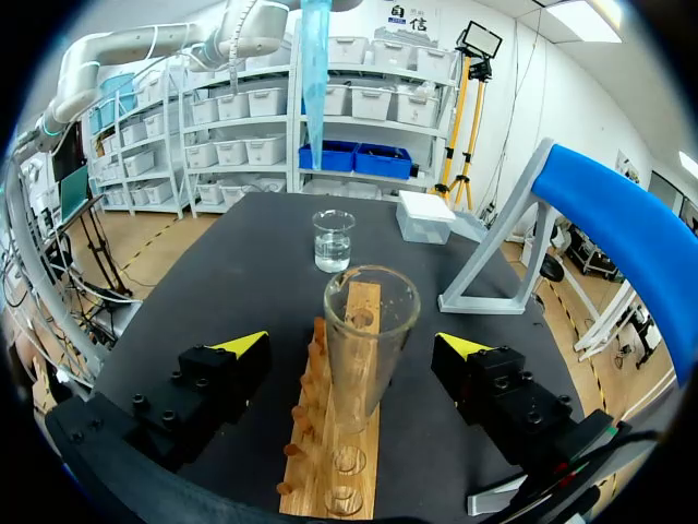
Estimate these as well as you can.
Query: Is the surface at <453, 165> farther from the camera than the surface at <386, 122>? Answer in JSON.
Result: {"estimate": true}
Query: I want to know how far the surface at <453, 165> is from the surface at <386, 122>. I need it in metres. Answer in JSON.
Result: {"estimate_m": 0.98}
Query: Guess how far the surface at <520, 281> is from the lens. I need it in metres. Answer in JSON.
Result: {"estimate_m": 0.38}
Query: Depth difference? the surface at <231, 146> vs. the surface at <405, 198>. I need it in metres. Answer in JSON.
Result: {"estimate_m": 1.11}
Query: So how far away from us is the surface at <434, 131> in this picture? I need it in metres. Answer in JSON.
Result: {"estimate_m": 1.42}
